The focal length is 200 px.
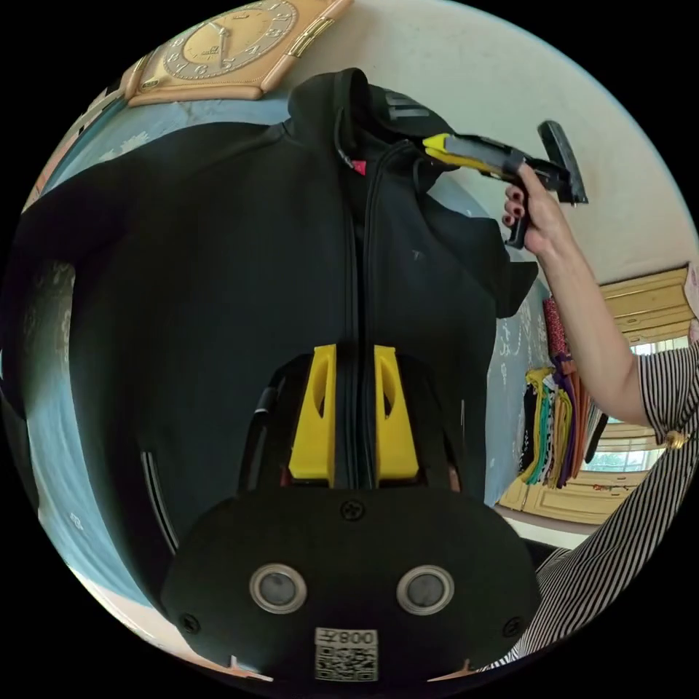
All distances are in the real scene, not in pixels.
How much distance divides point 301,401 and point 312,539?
0.056 m

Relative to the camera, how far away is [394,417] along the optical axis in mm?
81

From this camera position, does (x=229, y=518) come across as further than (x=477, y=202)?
No

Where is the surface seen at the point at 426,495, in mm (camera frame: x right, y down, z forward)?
(22, 40, 49)

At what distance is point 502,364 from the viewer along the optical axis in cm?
38.6

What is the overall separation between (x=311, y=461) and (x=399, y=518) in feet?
0.113

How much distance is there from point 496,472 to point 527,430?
226mm

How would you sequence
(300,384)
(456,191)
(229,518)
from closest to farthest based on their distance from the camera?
(229,518) → (300,384) → (456,191)

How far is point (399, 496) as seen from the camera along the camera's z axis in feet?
0.163

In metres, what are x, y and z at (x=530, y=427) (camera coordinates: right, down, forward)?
(0.536, 0.214, 0.456)

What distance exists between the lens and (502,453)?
1.243 feet

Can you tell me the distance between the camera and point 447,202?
328 millimetres

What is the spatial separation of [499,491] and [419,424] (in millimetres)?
558

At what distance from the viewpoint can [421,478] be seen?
61mm

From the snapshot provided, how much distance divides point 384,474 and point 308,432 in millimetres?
32

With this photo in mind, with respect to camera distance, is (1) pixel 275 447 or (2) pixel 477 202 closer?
(1) pixel 275 447

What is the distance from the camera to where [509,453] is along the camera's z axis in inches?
15.92

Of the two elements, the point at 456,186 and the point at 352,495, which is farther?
the point at 456,186

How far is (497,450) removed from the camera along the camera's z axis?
36.6 cm

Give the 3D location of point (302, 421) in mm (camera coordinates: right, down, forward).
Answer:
(-20, 26, 79)

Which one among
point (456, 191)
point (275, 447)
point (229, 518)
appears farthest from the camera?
point (456, 191)

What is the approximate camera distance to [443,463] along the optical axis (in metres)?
0.064

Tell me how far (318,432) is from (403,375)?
5.1 cm
